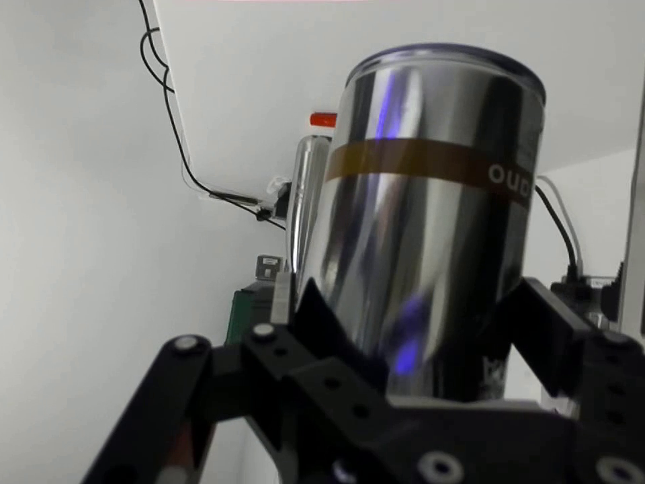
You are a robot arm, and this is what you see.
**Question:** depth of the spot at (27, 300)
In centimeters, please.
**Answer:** 146.1 cm

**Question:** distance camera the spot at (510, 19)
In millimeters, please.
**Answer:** 364 mm

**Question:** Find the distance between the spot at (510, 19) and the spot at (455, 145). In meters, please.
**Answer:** 0.291 m

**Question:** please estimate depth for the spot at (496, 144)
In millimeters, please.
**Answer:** 137 mm

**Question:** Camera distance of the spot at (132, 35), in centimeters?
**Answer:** 159.9 cm

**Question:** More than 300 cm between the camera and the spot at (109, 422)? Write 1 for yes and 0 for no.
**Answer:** 0

